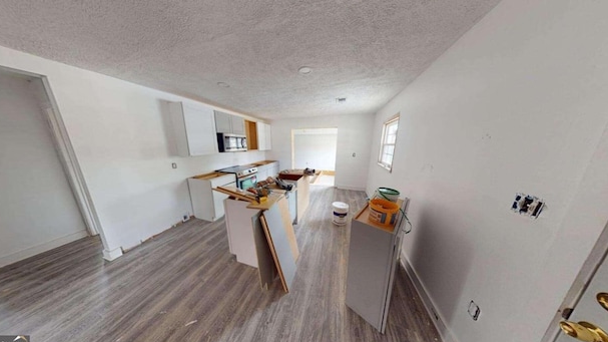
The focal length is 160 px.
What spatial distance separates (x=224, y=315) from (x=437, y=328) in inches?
72.9

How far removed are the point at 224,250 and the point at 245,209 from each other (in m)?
0.95

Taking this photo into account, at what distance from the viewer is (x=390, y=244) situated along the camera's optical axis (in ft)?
3.98

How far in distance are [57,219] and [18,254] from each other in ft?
1.59

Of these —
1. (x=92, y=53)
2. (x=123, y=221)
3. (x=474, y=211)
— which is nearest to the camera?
(x=474, y=211)

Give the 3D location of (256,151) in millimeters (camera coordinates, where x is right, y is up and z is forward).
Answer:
(-1556, 597, 5022)

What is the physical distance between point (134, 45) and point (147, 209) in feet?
7.35

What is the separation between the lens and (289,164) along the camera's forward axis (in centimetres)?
527

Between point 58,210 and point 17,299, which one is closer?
point 17,299

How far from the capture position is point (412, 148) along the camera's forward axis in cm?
216

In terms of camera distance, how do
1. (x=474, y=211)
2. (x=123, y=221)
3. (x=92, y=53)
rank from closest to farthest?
(x=474, y=211) < (x=92, y=53) < (x=123, y=221)

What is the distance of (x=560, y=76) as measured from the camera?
2.56 feet

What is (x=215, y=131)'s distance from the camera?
3.11 metres

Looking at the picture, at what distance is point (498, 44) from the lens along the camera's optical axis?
1.08 metres

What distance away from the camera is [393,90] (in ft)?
8.98

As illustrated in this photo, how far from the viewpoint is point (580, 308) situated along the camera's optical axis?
25.8 inches

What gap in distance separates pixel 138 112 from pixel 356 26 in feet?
9.93

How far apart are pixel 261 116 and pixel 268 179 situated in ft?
9.15

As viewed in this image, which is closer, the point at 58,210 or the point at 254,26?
the point at 254,26

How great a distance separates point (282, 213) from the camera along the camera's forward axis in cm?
199

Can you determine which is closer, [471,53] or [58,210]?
[471,53]

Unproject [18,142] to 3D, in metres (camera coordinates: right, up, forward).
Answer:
(-3.72, 0.36, 1.88)

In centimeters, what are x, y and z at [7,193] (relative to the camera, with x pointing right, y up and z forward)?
(-377, -28, 182)
